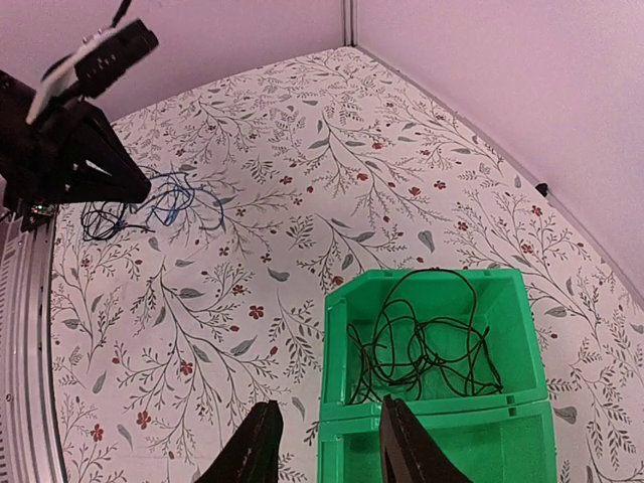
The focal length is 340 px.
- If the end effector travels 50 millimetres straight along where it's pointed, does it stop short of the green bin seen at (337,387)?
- yes
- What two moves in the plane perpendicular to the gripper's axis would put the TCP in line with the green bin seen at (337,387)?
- Move 1.1 centimetres to the right and 13.4 centimetres down.
